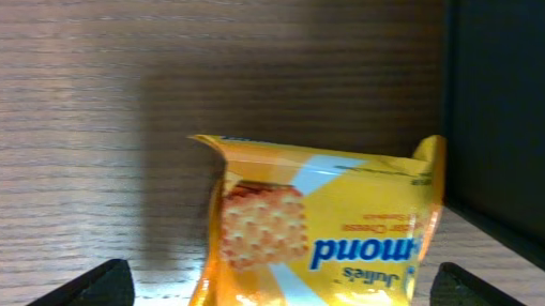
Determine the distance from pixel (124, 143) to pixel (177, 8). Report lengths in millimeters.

46 millimeters

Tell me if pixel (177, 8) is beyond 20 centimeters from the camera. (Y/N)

N

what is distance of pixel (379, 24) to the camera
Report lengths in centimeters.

10.8 centimeters

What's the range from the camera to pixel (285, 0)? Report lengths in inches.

4.2 inches

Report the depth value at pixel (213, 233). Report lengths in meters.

0.095 meters

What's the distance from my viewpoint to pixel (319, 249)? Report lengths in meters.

0.093 meters

